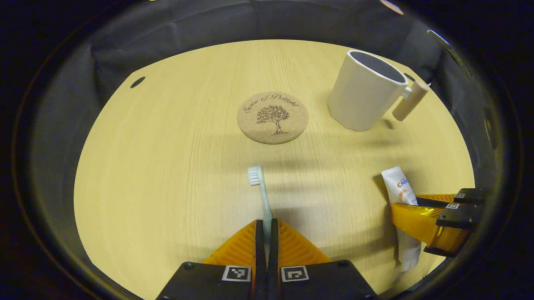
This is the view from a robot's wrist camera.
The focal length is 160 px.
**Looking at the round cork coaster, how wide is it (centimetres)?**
Roughly 9.0 centimetres.

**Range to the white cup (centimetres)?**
Roughly 10.8 centimetres.

